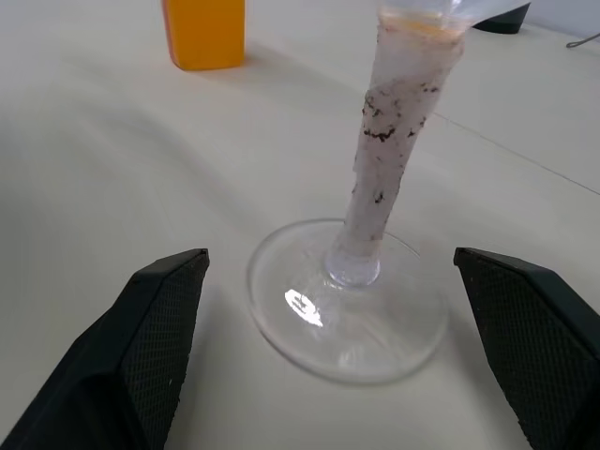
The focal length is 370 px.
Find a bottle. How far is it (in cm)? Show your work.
Pixel: (204, 28)
Endpoints: (167, 35), (244, 35)
Apparent size = 244 − 167 = 77 px
True size ≈ 5.5 cm
Distance from the camera = focal length × true size / apparent size = 370 × 5.5 / 77 = 26.4 cm
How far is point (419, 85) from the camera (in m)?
0.071
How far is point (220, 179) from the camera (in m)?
0.170
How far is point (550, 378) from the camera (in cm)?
6.5
